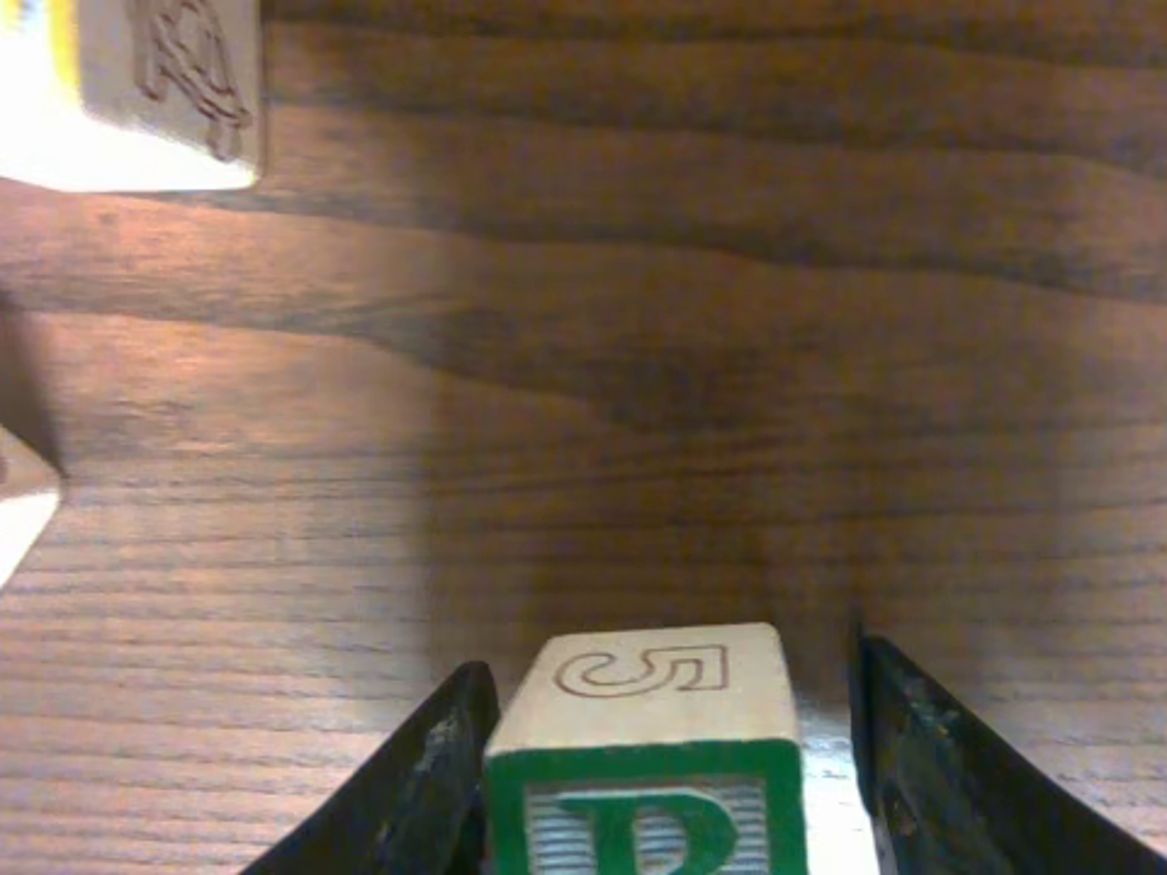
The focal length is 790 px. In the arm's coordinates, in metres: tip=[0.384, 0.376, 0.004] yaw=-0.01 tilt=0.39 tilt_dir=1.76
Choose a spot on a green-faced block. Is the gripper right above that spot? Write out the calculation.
Green-faced block: pixel (645, 693)
Where the gripper would land: (654, 723)
Offset right in the picture ≈ 0.000 m
Offset up in the picture ≈ 0.008 m
Picture right, in the arm's axes = (cos(yaw), sin(yaw)) = (cos(-0.01), sin(-0.01)) = (1.000, -0.010)
Picture up, in the arm's axes = (-sin(yaw), cos(yaw)) = (0.010, 1.000)
Move = offset right * picture right + offset up * picture up = 0.000 * (1.000, -0.010) + 0.008 * (0.010, 1.000) = (0.000, 0.008) m
Target = tip + move = (0.384, 0.376) + (0.000, 0.008) = (0.384, 0.384) m
Length of the move = sqrt(0.000^2 + 0.008^2) = 0.008 m
Lined up (within 0.02 m)? 0.008 < 0.02, so yes
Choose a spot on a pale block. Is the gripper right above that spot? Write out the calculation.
Pale block: pixel (83, 88)
Where the gripper would land: (654, 723)
Offset right in the picture ≈ -0.051 m
Offset up in the picture ≈ 0.067 m
Picture right, in the arm's axes = (cos(yaw), sin(yaw)) = (cos(-0.01), sin(-0.01)) = (1.000, -0.010)
Picture up, in the arm's axes = (-sin(yaw), cos(yaw)) = (0.010, 1.000)
Move = offset right * picture right + offset up * picture up = -0.051 * (1.000, -0.010) + 0.067 * (0.010, 1.000) = (-0.050, 0.068) m
Target = tip + move = (0.384, 0.376) + (-0.050, 0.068) = (0.334, 0.444) m
Length of the move = sqrt((-0.050)^2 + 0.068^2) = 0.084 m
Lined up (within 0.02 m)? 0.084 >= 0.02, so no
